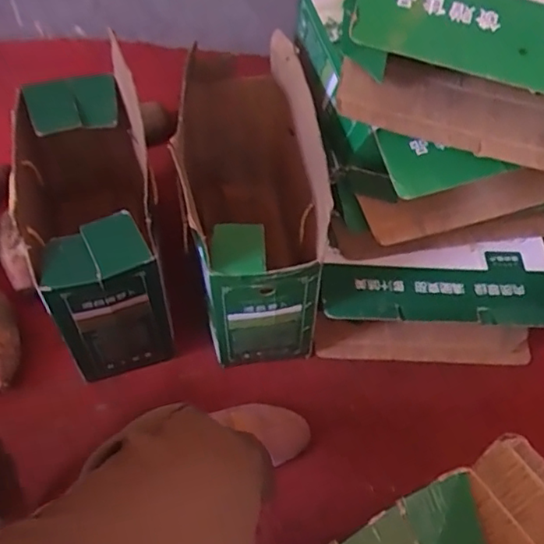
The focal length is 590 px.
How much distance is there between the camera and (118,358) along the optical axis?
82.8 cm

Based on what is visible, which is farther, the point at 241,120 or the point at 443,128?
the point at 241,120

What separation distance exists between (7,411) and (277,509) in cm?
38.6

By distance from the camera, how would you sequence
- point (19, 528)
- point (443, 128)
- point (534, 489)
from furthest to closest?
point (443, 128) → point (534, 489) → point (19, 528)

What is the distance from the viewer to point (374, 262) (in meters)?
0.865

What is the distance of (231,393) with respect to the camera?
862mm

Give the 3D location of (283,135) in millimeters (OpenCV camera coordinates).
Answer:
(19, -232, 996)

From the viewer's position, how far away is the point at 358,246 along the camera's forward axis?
86.3 centimetres

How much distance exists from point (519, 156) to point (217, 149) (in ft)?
1.584

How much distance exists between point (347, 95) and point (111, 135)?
13.66 inches

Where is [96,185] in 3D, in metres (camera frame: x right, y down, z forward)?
(-0.280, -0.138, 0.952)

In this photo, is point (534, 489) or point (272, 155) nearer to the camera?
point (534, 489)

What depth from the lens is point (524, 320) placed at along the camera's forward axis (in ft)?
2.715

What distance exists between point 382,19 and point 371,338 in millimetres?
509

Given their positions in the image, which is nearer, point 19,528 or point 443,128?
point 19,528

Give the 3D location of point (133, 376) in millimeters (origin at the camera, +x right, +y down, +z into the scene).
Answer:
(-197, 149, 864)

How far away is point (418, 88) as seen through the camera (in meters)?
0.684

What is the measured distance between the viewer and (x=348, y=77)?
68.7cm

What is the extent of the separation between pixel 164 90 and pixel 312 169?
0.454 metres

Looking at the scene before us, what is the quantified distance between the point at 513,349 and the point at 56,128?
72.8 cm

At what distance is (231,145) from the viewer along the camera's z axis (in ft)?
3.211

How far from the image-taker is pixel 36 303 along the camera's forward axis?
880 mm

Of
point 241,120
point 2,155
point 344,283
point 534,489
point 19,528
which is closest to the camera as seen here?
point 19,528
